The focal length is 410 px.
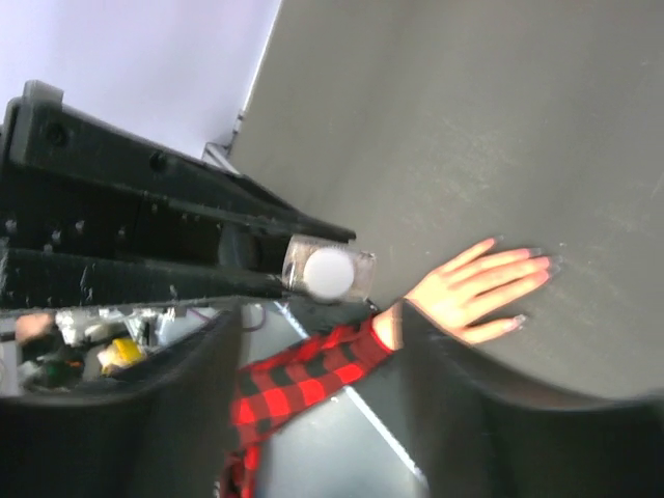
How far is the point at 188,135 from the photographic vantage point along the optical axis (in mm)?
748

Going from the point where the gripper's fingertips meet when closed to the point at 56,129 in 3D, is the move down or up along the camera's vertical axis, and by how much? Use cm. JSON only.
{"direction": "up", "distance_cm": 6.0}

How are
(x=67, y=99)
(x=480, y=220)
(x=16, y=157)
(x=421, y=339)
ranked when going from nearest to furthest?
1. (x=421, y=339)
2. (x=16, y=157)
3. (x=480, y=220)
4. (x=67, y=99)

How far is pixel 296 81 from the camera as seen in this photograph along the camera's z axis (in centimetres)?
62.1

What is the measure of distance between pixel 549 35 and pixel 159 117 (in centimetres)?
59.6

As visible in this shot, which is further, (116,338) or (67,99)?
(116,338)

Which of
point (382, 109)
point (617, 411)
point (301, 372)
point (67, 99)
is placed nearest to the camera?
point (617, 411)

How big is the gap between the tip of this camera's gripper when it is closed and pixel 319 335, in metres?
0.445

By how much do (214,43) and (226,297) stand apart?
25.79 inches

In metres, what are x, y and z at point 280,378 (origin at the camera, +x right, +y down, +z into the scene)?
(-0.073, 0.179, 0.577)

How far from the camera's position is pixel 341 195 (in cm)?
56.5

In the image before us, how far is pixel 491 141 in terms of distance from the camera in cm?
42.2

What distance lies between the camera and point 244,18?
2.232 feet

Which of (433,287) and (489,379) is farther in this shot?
(433,287)

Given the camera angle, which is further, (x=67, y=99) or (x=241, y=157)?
(x=241, y=157)

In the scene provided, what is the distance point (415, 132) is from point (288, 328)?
352 mm

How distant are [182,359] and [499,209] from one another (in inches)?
15.53

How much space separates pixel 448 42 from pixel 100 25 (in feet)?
1.580

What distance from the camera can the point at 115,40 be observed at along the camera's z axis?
59.1cm

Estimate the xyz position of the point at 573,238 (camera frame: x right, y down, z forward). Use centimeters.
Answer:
(22.3, -1.3, 37.2)

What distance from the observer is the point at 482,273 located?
412 millimetres

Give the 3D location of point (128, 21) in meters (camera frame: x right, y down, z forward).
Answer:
(-0.297, -0.337, 0.586)

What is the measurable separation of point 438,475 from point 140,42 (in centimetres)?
71.2

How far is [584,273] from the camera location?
0.367 meters

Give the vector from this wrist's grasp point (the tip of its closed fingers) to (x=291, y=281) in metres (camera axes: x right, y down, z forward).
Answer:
(-0.012, -0.009, 0.010)

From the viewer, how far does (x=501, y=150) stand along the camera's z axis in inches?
16.32

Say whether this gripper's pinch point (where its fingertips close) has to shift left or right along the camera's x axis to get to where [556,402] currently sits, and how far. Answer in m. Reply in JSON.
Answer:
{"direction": "right", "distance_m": 0.037}
